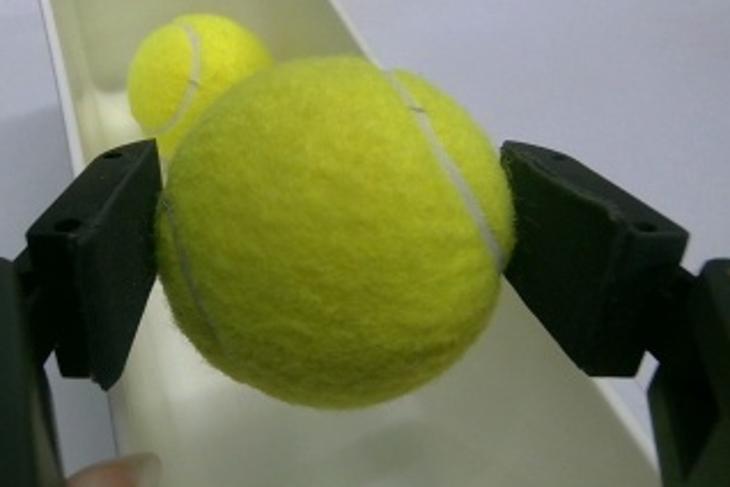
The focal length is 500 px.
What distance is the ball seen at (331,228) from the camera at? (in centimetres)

about 7.9 cm

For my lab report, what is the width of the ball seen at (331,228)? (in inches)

about 2.5 in

